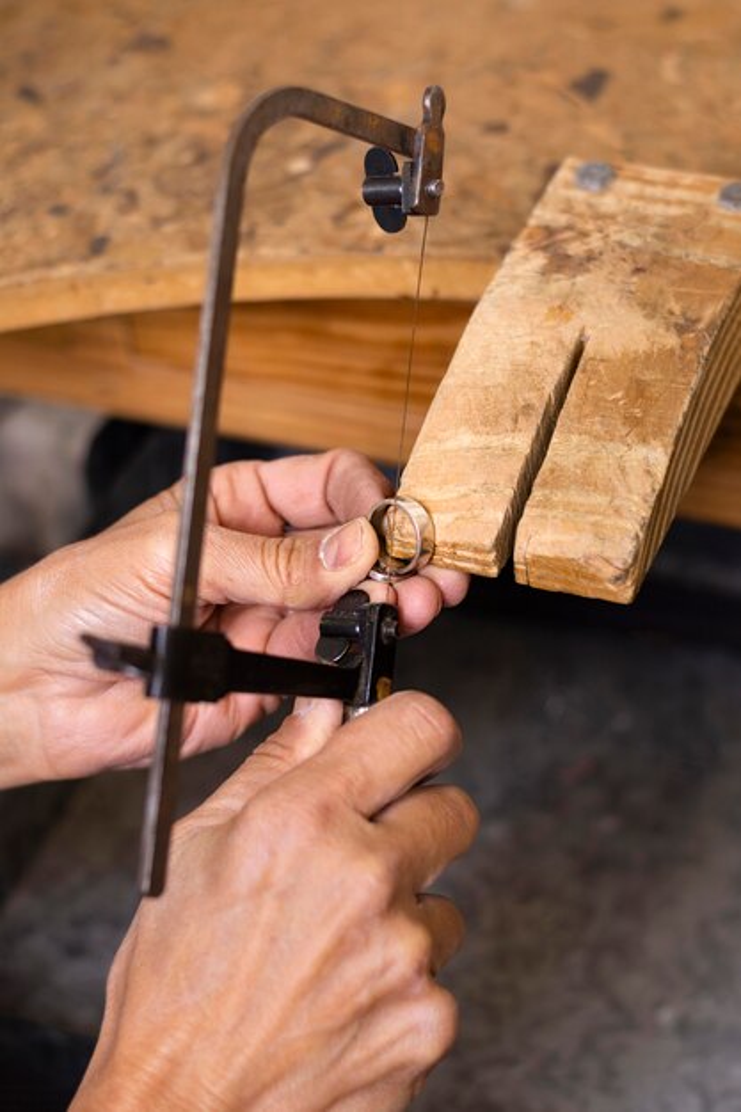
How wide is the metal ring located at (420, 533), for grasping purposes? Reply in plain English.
The metal ring located at (420, 533) has a width of 2.1 centimeters.
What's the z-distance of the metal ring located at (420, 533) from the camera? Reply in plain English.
The camera is separated from the metal ring located at (420, 533) by 50.8 centimeters.
